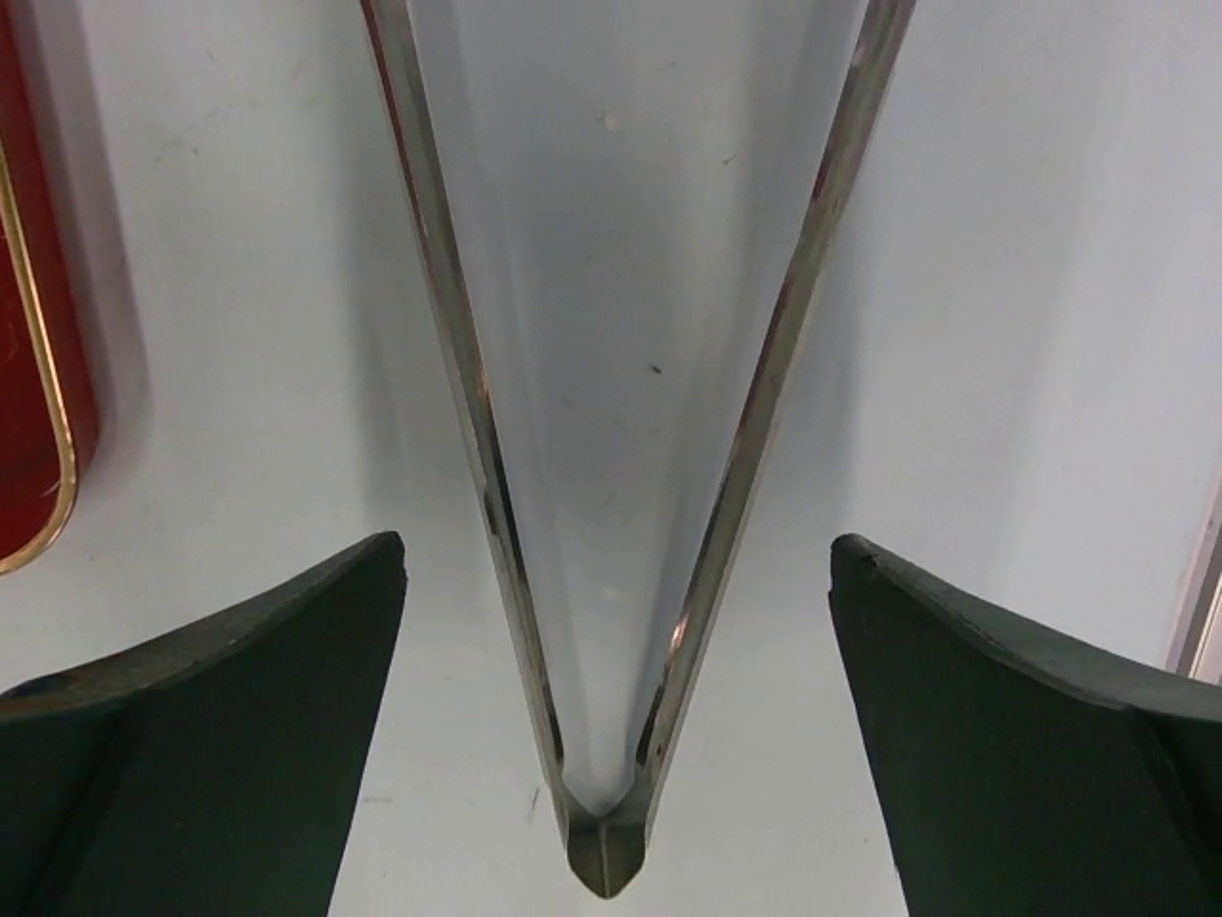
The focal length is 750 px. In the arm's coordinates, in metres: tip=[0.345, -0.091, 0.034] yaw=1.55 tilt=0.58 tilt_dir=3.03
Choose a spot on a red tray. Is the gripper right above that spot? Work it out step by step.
Red tray: pixel (31, 287)
Spot straight below the gripper: (609, 512)
Error right in the picture ≈ -0.099 m
Error up in the picture ≈ 0.053 m
Picture right, in the arm's axes = (cos(yaw), sin(yaw)) = (cos(1.55), sin(1.55)) = (0.021, 1.000)
Picture up, in the arm's axes = (-sin(yaw), cos(yaw)) = (-1.000, 0.021)
Move = error right × picture right + error up × picture up = -0.099 × (0.021, 1.000) + 0.053 × (-1.000, 0.021) = (-0.055, -0.098) m
Goal = tip + move = (0.345, -0.091) + (-0.055, -0.098) = (0.290, -0.189) m
Distance to move = √((-0.055)² + (-0.098)²) = 0.112 m
Lined up (within 0.02 m)? 0.112 ≥ 0.02, so no
